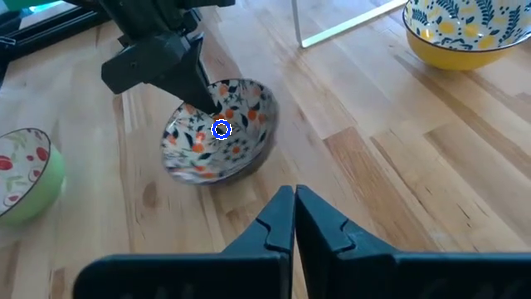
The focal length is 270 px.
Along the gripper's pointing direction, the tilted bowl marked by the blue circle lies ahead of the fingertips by 18.6 centimetres.
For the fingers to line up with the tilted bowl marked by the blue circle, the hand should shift 6.5 centimetres left.
